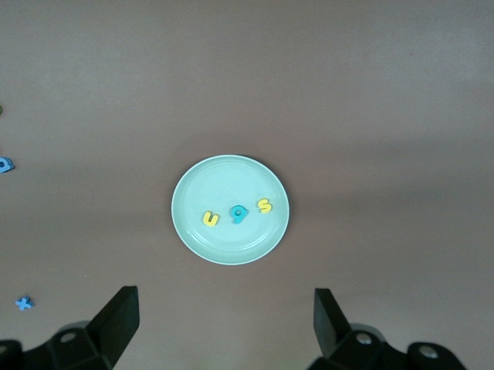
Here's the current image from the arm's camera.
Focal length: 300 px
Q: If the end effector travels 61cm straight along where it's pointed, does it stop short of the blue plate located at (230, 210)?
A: no
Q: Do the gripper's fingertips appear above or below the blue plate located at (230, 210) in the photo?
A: below
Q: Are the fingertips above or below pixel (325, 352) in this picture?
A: above
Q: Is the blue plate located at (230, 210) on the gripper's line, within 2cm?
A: no
